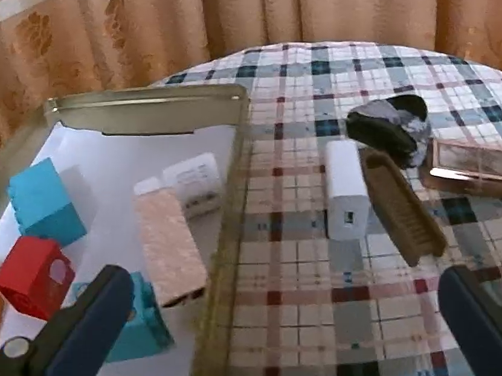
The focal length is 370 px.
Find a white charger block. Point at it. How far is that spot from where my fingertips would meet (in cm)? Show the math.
Where the fingertips would meet: at (283, 260), depth ≈ 13.1 cm
White charger block: at (347, 195), depth ≈ 20.1 cm
Ahead = object depth − fingertip depth = 20.1 − 13.1 = 7.0 cm
Right of the fingertips ≈ 3.5 cm
Down from the fingertips ≈ -1.8 cm
Distance = √(ahead² + right² + down²) = √(7.0² + 3.5² + (-1.8)²) = 8.0 cm
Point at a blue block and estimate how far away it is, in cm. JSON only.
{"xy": [45, 201], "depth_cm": 20.5}
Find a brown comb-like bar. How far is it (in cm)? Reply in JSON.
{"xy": [407, 210], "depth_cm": 22.2}
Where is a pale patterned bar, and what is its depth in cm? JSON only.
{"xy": [168, 249], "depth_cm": 16.3}
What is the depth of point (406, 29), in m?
0.449
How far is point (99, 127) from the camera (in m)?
0.311
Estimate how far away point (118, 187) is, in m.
0.261
